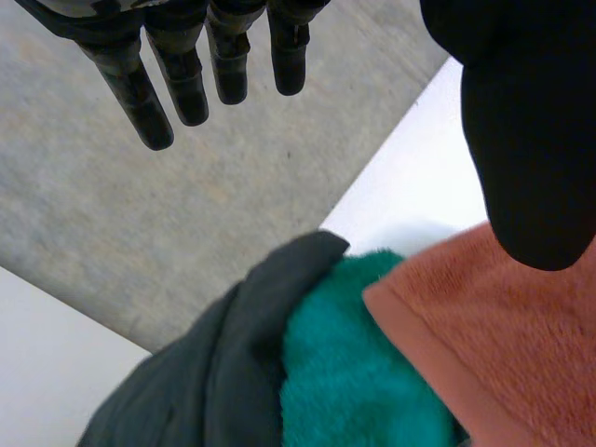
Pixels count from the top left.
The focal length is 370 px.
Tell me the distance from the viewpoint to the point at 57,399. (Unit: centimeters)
Looks like 41 centimeters.

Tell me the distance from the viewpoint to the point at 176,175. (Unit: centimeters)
Looks like 51 centimeters.

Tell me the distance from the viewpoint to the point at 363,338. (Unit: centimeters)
Looks like 16 centimeters.

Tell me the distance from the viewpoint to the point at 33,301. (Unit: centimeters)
Looks like 48 centimeters.

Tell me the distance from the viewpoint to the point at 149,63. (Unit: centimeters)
Looks like 48 centimeters.

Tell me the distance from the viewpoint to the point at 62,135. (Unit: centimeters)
Looks like 48 centimeters.

